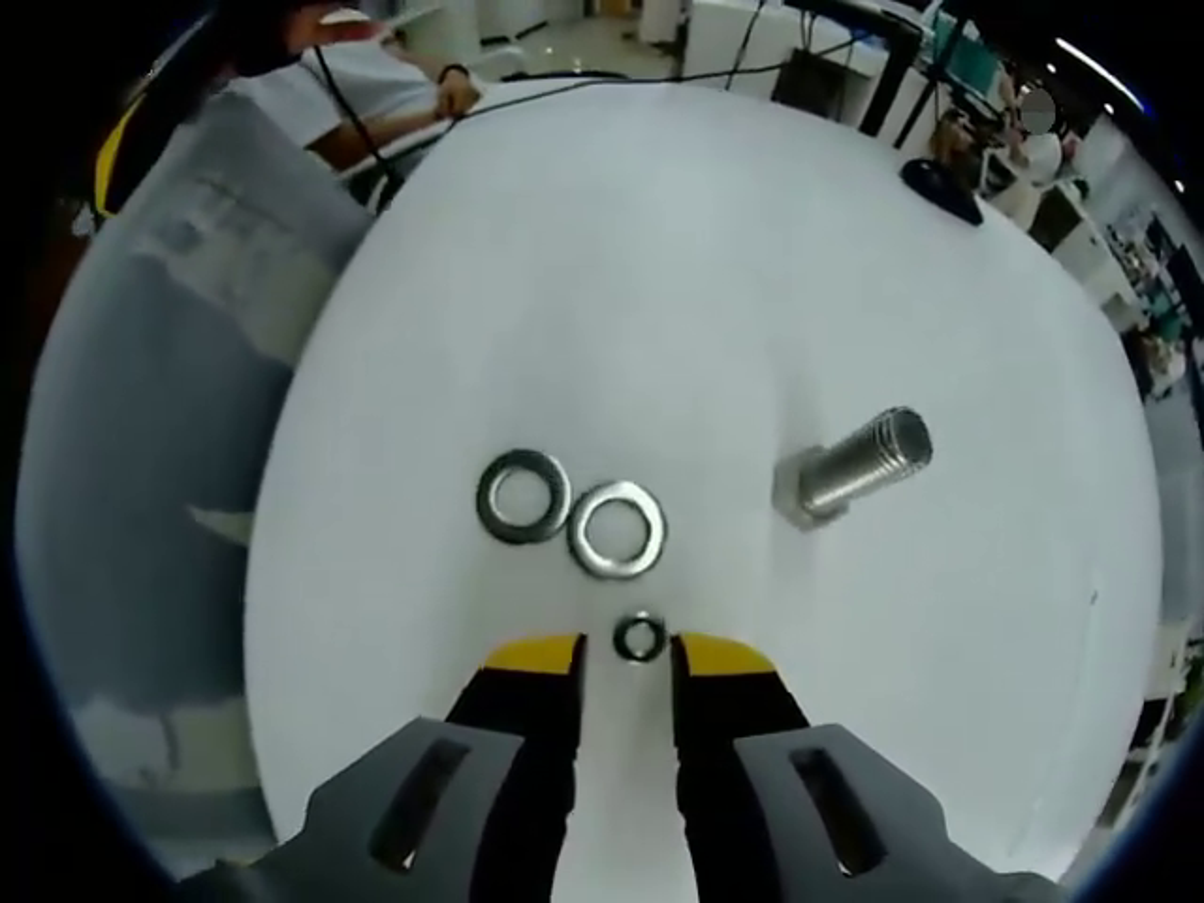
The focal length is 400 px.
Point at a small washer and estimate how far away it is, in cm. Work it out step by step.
Position in the image: (516, 535)
Edges: (523, 450), (523, 542)
Size in pixels = 542 − 450 = 92 px
Actual size ≈ 3.4 cm
Depth = focal length × actual size / size in pixels = 400 × 3.4 / 92 = 14.8 cm
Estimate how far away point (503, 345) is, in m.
0.160
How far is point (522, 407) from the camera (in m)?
0.152
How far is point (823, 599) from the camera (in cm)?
13.1
